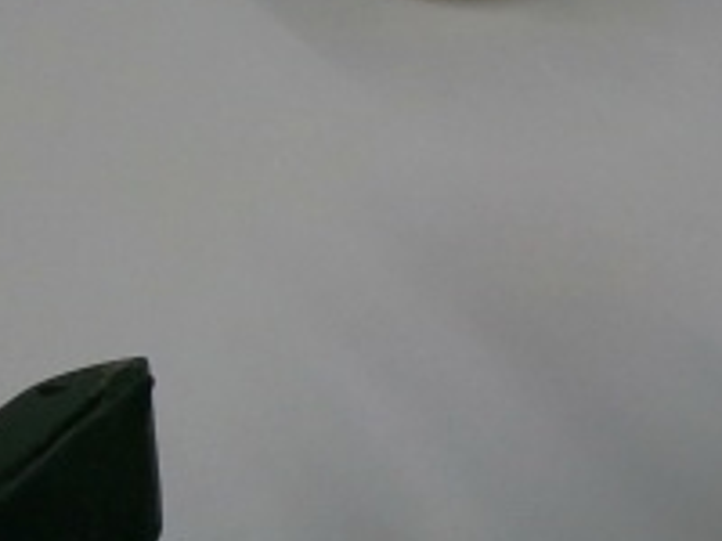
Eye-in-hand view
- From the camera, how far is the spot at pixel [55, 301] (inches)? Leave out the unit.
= 8.0
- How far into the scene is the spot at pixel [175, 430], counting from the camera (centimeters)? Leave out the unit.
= 17.4
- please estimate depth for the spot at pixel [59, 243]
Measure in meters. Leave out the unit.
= 0.215
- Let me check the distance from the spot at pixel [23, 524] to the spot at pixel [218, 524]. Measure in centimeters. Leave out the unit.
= 9.5
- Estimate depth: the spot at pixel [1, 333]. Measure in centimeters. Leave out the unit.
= 19.8
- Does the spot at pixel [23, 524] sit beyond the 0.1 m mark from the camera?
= No
